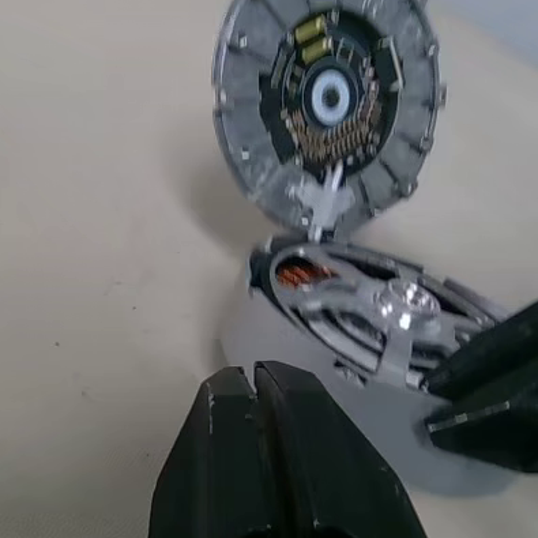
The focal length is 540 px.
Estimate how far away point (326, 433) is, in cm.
7.1
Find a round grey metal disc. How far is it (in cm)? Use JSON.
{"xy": [262, 18], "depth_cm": 16.8}
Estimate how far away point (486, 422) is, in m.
0.129
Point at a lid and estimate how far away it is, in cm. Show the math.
Location: (331, 93)
Opposite edges: (214, 115), (436, 115)
Apparent size = 436 - 214 = 222 px
Real size ≈ 7.5 cm
Distance from the camera = focal length * real size / apparent size = 540 * 7.5 / 222 = 18.2 cm
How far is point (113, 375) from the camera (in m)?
0.164
